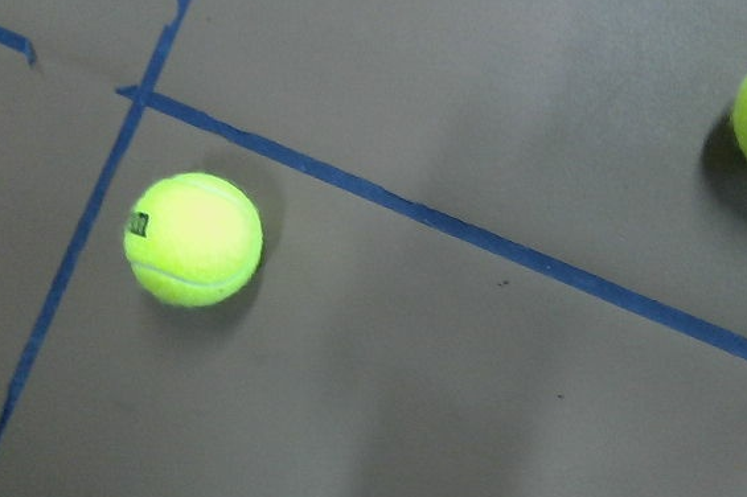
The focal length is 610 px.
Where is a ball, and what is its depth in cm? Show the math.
Position in the image: (195, 235)
Opposite edges: (193, 173), (193, 305)
Apparent size = 305 - 173 = 132 px
Actual size: about 6.6 cm
Distance = focal length * actual size / apparent size = 610 * 6.6 / 132 = 30.5 cm
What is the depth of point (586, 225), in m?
0.322
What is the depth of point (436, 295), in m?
0.332
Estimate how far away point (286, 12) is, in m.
0.359
